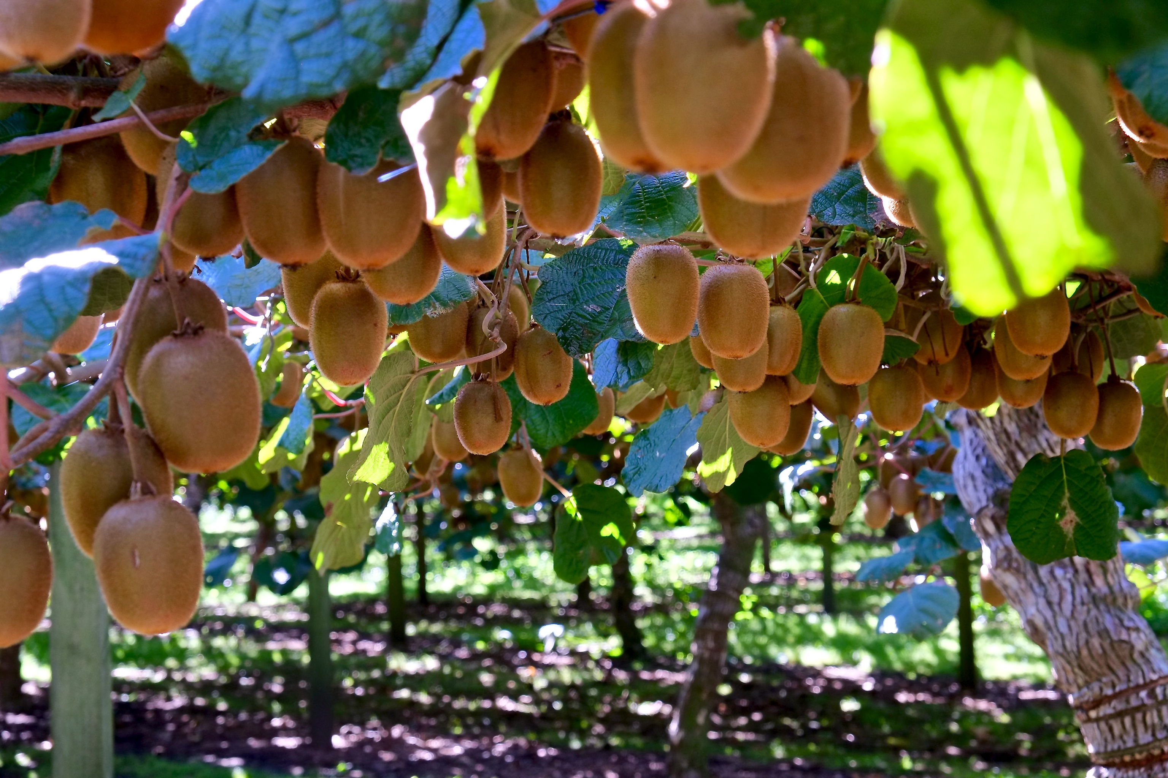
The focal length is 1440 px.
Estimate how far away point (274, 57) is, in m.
0.609
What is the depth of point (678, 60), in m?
0.543
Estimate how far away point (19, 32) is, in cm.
60.2
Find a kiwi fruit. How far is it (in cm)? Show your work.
Position in the image: (794, 132)
Edge pixels: (766, 202), (821, 67)
Span in pixels = √((821 - 766)² + (202 - 67)²) = 146 px
Actual span ≈ 5.7 cm
Depth = focal length · actual span / span in pixels = 1440 · 5.7 / 146 = 56.2 cm
